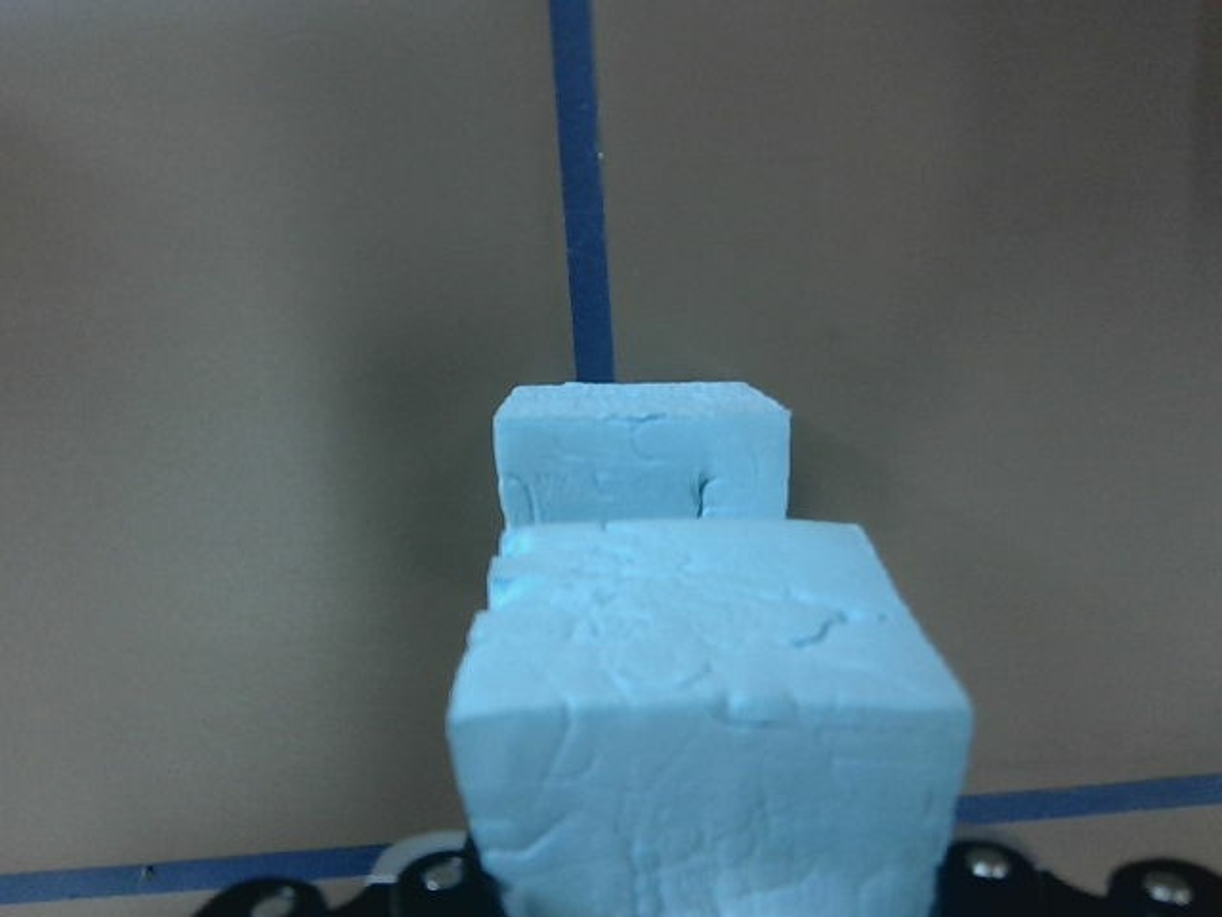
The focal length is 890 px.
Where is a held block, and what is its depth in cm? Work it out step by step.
Pixel: (711, 736)
Opposite edges: (449, 718), (970, 718)
Apparent size = 970 - 449 = 521 px
True size ~ 6.2 cm
Depth = focal length * true size / apparent size = 890 * 6.2 / 521 = 10.6 cm
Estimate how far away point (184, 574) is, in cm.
23.6
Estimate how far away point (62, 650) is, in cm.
23.9
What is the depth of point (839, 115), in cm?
21.5
